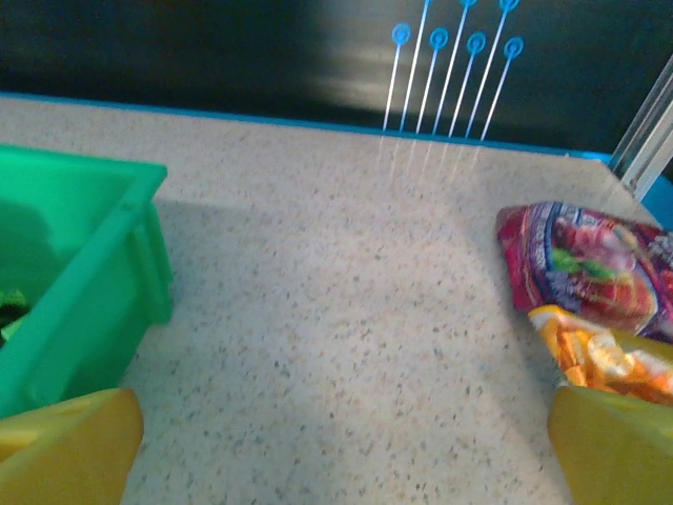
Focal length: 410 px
1. Sideways adjustment for the green bin at pixel 100,268? Give it in centimetres. Answer in JSON. Use signs: + is right.
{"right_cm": -8.8}
2. Sideways adjustment for the snack packets at pixel 589,268? Give it in centimetres. Answer in JSON. Count right as positive.
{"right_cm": 14.6}
3. What's the depth of the snack packets at pixel 589,268 in this frame? Give it in centimetres. Answer in JSON.
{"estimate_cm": 24.1}
4. What is the projected distance from the fingertips to the green bin at pixel 100,268 along the approach direction? Give it in centimetres. Answer in JSON.
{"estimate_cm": 6.3}
